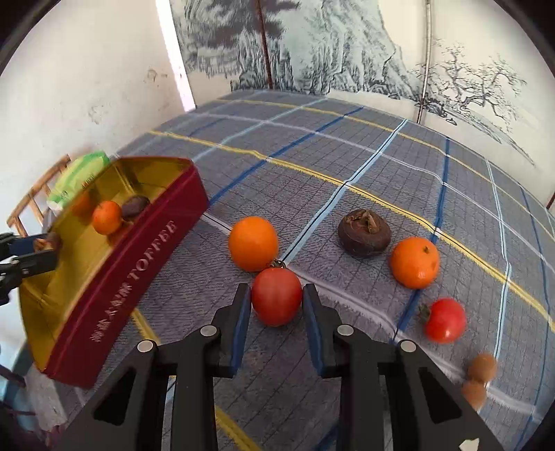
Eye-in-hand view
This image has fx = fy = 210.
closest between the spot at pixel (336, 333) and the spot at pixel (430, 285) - the spot at pixel (336, 333)
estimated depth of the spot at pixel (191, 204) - 18 centimetres
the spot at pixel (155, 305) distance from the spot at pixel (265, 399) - 11 centimetres
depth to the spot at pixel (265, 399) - 10 centimetres
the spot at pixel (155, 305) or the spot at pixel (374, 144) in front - the spot at pixel (155, 305)
